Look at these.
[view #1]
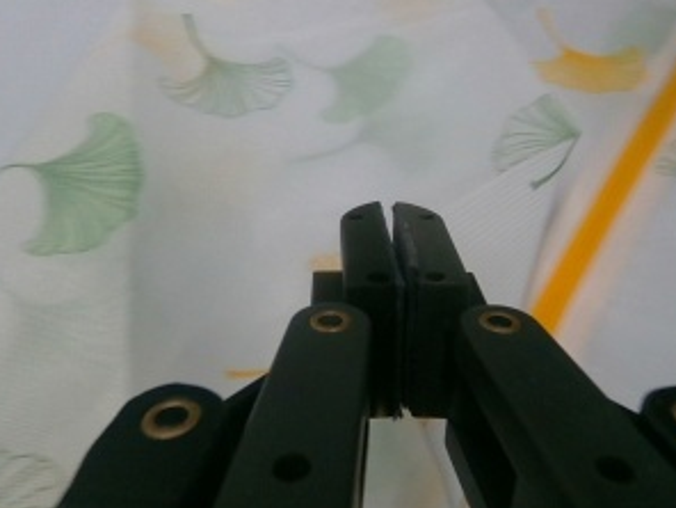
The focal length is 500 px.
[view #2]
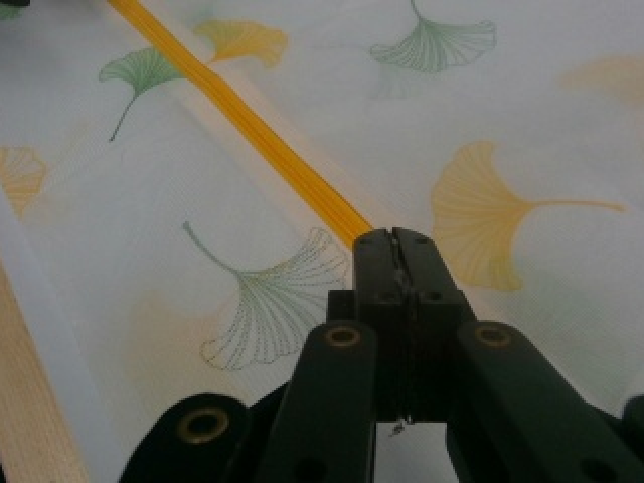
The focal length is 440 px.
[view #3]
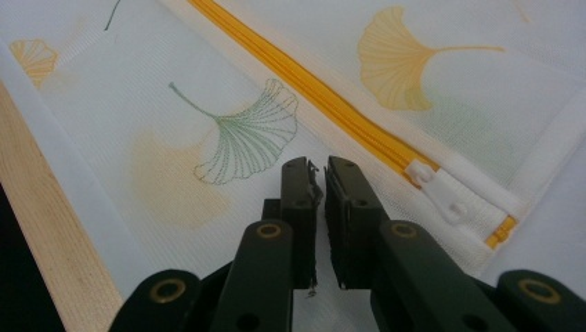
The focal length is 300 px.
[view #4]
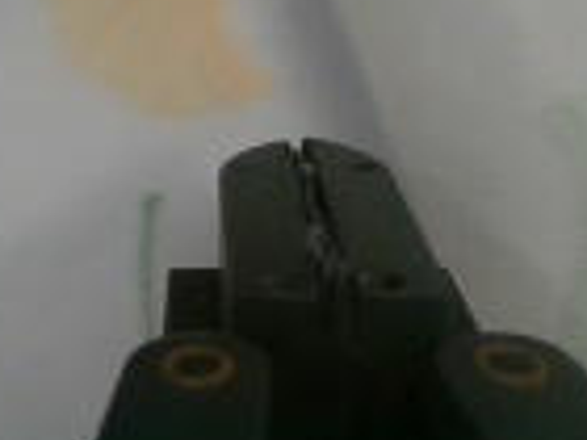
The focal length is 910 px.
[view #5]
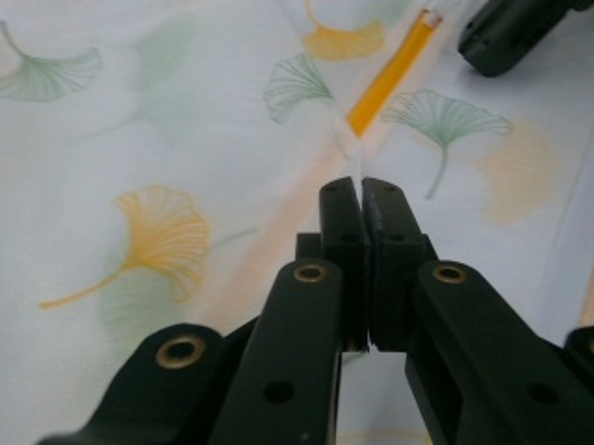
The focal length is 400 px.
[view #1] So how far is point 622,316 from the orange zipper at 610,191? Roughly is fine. 50 mm
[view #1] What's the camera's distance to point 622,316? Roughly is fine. 156 mm
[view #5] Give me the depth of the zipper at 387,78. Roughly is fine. 190 mm
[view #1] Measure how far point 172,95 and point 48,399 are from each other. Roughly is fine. 133 mm
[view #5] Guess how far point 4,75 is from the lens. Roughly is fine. 225 mm
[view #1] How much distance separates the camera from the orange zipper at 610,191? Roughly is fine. 179 mm
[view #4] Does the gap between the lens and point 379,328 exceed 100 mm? no
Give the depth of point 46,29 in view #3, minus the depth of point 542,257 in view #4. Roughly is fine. 43 mm
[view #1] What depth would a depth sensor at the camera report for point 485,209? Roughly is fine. 176 mm
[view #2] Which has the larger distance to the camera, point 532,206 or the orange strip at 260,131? the orange strip at 260,131
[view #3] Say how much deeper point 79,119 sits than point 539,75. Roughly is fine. 21 mm
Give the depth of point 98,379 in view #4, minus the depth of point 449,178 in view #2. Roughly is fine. -31 mm
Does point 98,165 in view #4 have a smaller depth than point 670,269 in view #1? yes
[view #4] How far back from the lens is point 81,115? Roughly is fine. 132 mm
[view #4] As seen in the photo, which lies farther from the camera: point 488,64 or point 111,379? point 488,64
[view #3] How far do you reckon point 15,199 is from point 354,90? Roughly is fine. 173 mm
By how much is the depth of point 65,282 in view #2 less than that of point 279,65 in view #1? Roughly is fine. 60 mm
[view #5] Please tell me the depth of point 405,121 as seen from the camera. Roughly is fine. 177 mm
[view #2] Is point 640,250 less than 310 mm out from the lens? yes
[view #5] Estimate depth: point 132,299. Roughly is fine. 149 mm
